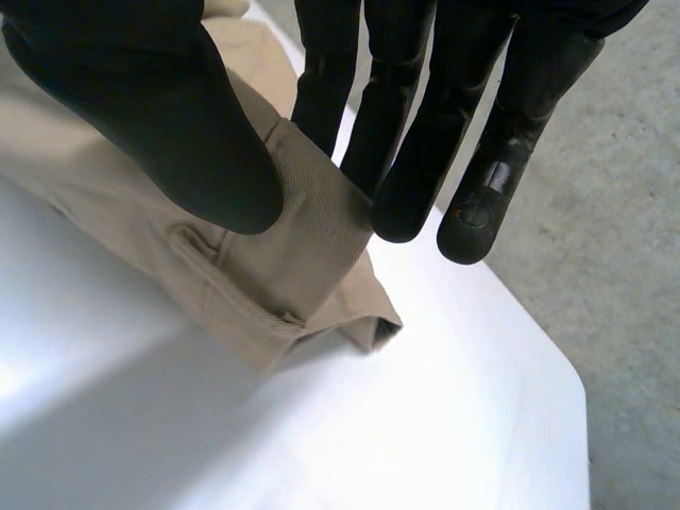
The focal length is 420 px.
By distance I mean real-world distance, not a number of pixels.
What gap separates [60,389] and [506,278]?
66.4cm

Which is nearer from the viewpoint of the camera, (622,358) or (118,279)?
(118,279)

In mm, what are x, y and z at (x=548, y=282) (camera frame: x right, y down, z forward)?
(348, 50, 683)

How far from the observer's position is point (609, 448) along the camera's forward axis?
0.715 m

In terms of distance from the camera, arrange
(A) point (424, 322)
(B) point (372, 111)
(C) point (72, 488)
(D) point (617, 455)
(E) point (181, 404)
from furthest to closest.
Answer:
(D) point (617, 455) > (A) point (424, 322) > (E) point (181, 404) > (C) point (72, 488) > (B) point (372, 111)

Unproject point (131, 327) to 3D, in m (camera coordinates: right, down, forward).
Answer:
(-0.126, 0.047, 0.256)

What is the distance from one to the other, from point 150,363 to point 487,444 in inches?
12.90

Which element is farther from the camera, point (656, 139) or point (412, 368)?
point (656, 139)

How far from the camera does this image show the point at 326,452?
0.947 feet

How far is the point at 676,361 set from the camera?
24.71 inches

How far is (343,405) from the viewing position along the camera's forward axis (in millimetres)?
323

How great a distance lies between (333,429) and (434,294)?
0.858 ft

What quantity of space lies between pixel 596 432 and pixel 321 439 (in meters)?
0.653

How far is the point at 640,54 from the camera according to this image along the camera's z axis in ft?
1.789

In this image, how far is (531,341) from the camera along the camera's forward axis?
0.638 m

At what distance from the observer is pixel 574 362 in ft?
2.294

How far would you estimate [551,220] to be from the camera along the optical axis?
65.4 cm

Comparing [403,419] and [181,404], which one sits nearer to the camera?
[181,404]

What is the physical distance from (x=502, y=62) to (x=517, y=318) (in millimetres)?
395

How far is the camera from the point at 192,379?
10.25 inches

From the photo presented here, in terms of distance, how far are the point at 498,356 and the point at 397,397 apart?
0.747 feet

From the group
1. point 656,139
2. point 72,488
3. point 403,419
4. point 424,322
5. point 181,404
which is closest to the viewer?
point 72,488

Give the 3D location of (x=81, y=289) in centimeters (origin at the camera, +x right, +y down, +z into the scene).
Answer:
(-15.3, 2.3, 25.0)
